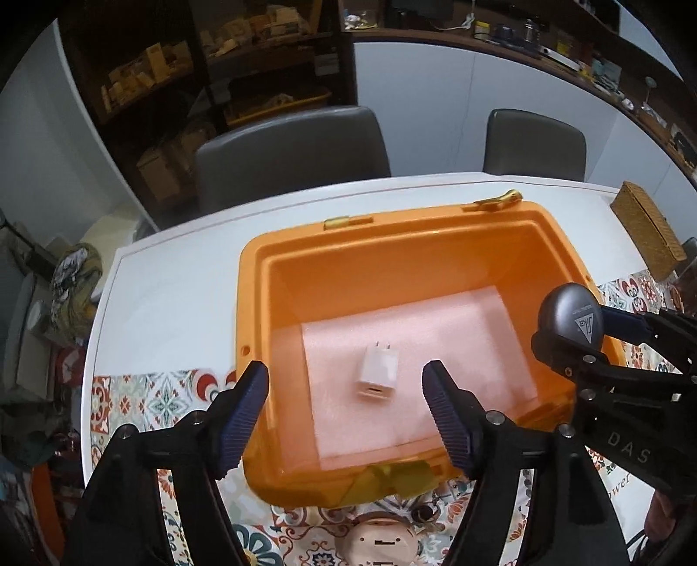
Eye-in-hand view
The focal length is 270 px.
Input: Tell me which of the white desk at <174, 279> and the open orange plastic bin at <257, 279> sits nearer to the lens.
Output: the open orange plastic bin
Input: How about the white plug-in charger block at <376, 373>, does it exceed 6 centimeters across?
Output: no
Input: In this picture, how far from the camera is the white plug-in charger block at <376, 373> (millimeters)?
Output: about 251 millimeters
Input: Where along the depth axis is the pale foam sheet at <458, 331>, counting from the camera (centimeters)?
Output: about 29.3 centimeters
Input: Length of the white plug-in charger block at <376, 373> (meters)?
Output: about 0.051 meters
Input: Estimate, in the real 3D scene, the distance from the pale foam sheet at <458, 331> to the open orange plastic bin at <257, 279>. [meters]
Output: about 0.228 meters
